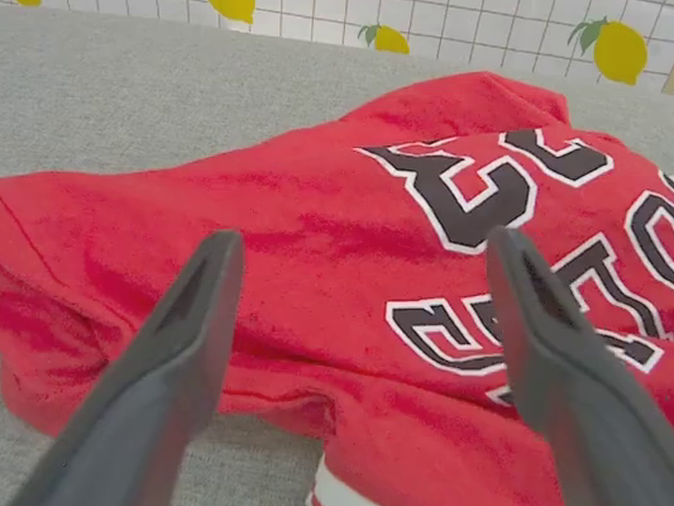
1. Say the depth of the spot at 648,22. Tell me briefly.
Relative to the camera, the spot at 648,22 sits at a depth of 0.829m.
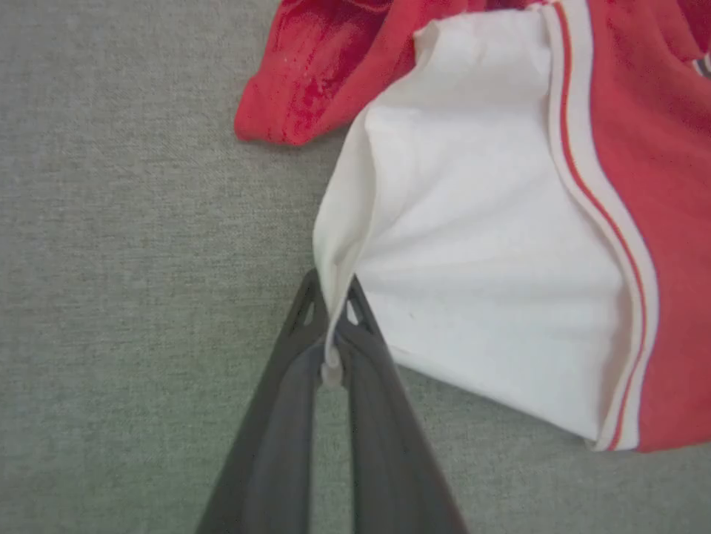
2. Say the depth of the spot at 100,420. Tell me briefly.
Relative to the camera, the spot at 100,420 sits at a depth of 0.100m.
